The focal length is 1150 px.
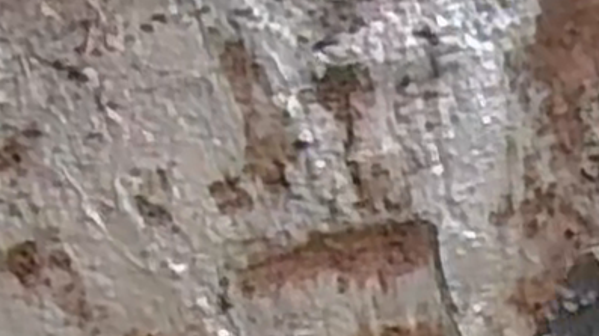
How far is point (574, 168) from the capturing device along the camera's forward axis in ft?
3.110

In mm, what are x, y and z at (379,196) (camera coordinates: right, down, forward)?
(65, 23, 933)

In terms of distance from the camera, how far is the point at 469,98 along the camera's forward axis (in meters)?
0.963

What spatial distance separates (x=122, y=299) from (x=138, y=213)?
0.070 m

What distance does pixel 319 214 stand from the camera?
0.925 metres

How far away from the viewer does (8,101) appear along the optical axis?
36.81 inches

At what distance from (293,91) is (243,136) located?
57mm

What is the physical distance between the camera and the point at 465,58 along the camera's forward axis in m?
0.972

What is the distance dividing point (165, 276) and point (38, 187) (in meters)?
0.124

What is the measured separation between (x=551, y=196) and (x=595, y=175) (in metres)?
0.042

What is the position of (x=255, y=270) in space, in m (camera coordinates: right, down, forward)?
(-0.034, 0.081, 0.910)

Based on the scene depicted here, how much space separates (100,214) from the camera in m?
0.917

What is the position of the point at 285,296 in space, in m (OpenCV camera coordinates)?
(-0.011, 0.101, 0.906)

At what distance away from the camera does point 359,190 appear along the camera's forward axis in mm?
934

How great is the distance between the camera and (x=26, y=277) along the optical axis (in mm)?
897

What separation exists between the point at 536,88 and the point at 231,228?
0.284m

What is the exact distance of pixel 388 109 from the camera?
3.135 feet

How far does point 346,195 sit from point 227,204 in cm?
9.7
